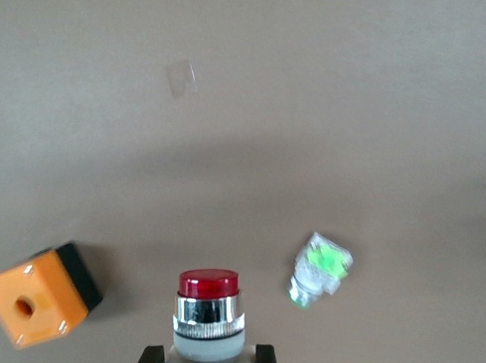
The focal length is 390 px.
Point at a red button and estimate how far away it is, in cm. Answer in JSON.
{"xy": [208, 321], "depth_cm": 13.9}
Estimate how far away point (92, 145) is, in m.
0.37
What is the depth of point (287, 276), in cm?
37.4
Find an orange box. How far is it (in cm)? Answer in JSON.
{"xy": [40, 295], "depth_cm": 36.6}
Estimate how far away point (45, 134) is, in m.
0.38
